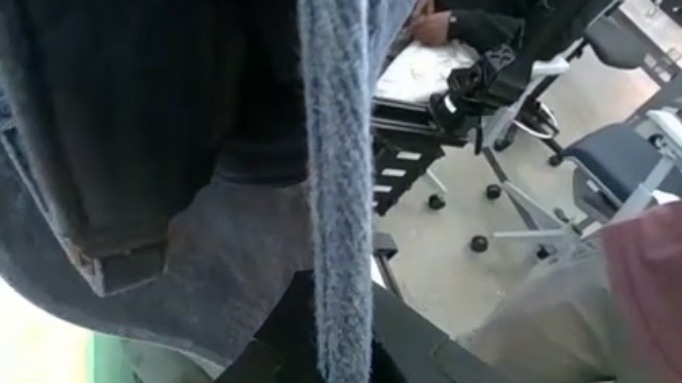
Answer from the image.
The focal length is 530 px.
the point at 286,369 depth (from camera): 0.07 meters.
the point at 648,297 depth (from camera): 0.84 meters.
the point at 428,299 depth (from camera): 1.93 meters.
the point at 565,134 depth (from camera): 3.15 meters.
